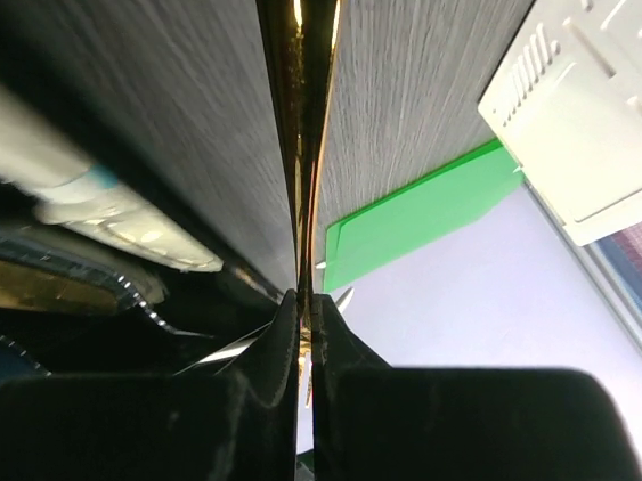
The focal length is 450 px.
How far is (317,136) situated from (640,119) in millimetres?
115

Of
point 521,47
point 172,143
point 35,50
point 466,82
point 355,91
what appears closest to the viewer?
point 35,50

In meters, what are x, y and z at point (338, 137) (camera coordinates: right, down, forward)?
(0.007, -0.042, 0.185)

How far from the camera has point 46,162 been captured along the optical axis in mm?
84

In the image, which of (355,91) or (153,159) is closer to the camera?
(153,159)

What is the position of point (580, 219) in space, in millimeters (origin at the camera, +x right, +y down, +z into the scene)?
(120, -10, 205)

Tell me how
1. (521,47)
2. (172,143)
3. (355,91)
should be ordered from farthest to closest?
(521,47), (355,91), (172,143)

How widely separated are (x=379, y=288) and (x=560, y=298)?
27.7cm

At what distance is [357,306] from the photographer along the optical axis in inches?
28.06

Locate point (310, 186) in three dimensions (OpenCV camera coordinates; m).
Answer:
(-0.003, -0.014, 0.115)

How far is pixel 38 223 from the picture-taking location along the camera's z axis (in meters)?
0.11

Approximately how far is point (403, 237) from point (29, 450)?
463mm

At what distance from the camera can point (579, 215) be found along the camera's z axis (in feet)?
0.67

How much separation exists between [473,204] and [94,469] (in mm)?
486

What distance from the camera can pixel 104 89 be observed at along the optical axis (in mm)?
98

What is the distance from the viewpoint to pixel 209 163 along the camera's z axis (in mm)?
150

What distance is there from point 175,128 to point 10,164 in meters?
0.05

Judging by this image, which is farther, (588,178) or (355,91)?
(588,178)

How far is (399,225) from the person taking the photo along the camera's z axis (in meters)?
0.41

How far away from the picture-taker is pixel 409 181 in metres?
0.30

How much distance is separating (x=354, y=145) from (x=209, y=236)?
0.08 m

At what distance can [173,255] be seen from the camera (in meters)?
0.17

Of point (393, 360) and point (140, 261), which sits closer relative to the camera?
point (140, 261)
